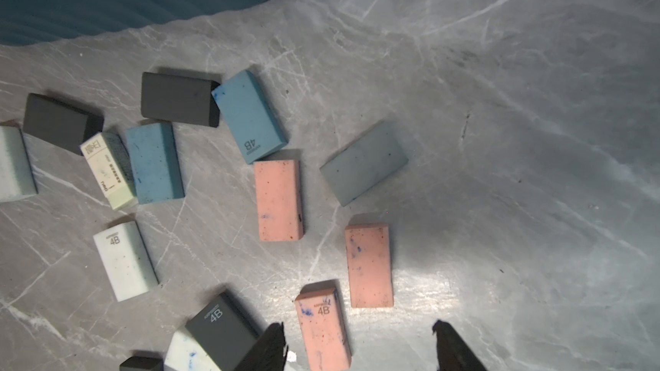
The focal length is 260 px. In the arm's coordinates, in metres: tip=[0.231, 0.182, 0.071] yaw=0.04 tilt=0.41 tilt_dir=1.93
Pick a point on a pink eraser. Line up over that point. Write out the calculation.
Pink eraser: at (277, 174)
Going straight down, the gripper lands at: (374, 278)
Error right in the picture ≈ -0.056 m
Error up in the picture ≈ 0.054 m
Picture right, in the arm's axes = (cos(yaw), sin(yaw)) = (cos(0.04), sin(0.04)) = (0.999, 0.040)
Picture up, in the arm's axes = (-sin(yaw), cos(yaw)) = (-0.040, 0.999)
Move = error right · picture right + error up · picture up = -0.056 · (0.999, 0.040) + 0.054 · (-0.040, 0.999) = (-0.058, 0.052) m
New position = tip + move = (0.231, 0.182) + (-0.058, 0.052) = (0.173, 0.234) m
Distance to move = √((-0.058)² + 0.052²) = 0.078 m
Lined up already (within 0.02 m)? 0.078 ≥ 0.02, so no
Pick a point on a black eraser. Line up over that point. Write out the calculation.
Black eraser: at (177, 99)
Going straight down, the gripper lands at: (374, 278)
Error right in the picture ≈ -0.116 m
Error up in the picture ≈ 0.095 m
Picture right, in the arm's axes = (cos(yaw), sin(yaw)) = (cos(0.04), sin(0.04)) = (0.999, 0.040)
Picture up, in the arm's axes = (-sin(yaw), cos(yaw)) = (-0.040, 0.999)
Move = error right · picture right + error up · picture up = -0.116 · (0.999, 0.040) + 0.095 · (-0.040, 0.999) = (-0.120, 0.090) m
New position = tip + move = (0.231, 0.182) + (-0.120, 0.090) = (0.111, 0.272) m
Distance to move = √((-0.120)² + 0.090²) = 0.150 m
Lined up already (within 0.02 m)? 0.150 ≥ 0.02, so no
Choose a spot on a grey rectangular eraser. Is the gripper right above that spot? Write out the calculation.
Grey rectangular eraser: at (374, 156)
Going straight down, the gripper lands at: (374, 278)
Error right in the picture ≈ 0.000 m
Error up in the picture ≈ 0.064 m
Picture right, in the arm's axes = (cos(yaw), sin(yaw)) = (cos(0.04), sin(0.04)) = (0.999, 0.040)
Picture up, in the arm's axes = (-sin(yaw), cos(yaw)) = (-0.040, 0.999)
Move = error right · picture right + error up · picture up = 0.000 · (0.999, 0.040) + 0.064 · (-0.040, 0.999) = (-0.003, 0.064) m
New position = tip + move = (0.231, 0.182) + (-0.003, 0.064) = (0.228, 0.246) m
Distance to move = √((-0.003)² + 0.064²) = 0.064 m
Lined up (within 0.02 m)? 0.064 ≥ 0.02, so no
